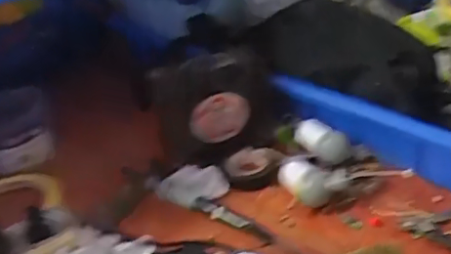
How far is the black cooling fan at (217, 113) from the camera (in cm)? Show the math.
Opposite edges: (159, 122), (271, 89)
Physical size ~ 13.4 cm
Size in pixels = sqrt((271 - 159)**2 + (122 - 89)**2) = 117 px
Focal length ~ 570 px
Depth = focal length * physical size / size in pixels = 570 * 13.4 / 117 = 65.3 cm
